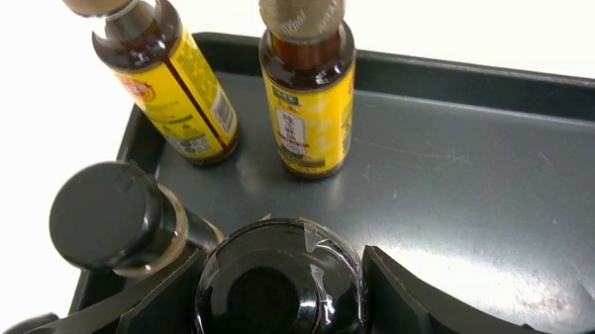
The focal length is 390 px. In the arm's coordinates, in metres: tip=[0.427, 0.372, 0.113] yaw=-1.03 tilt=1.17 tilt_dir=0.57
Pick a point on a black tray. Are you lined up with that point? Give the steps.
Black tray: pixel (475, 176)
Spot straight below the gripper: (284, 257)
Error right in the picture ≈ 0.109 m
Error up in the picture ≈ 0.061 m
Picture right, in the arm's axes = (cos(yaw), sin(yaw)) = (cos(-1.03), sin(-1.03)) = (0.515, -0.857)
Picture up, in the arm's axes = (-sin(yaw), cos(yaw)) = (0.857, 0.515)
Move = error right × picture right + error up × picture up = 0.109 × (0.515, -0.857) + 0.061 × (0.857, 0.515) = (0.108, -0.062) m
New position = tip + move = (0.427, 0.372) + (0.108, -0.062) = (0.535, 0.310) m
Length of the move = √(0.108² + (-0.062)²) = 0.125 m
Lined up (within 0.02 m)? 0.125 ≥ 0.02, so no
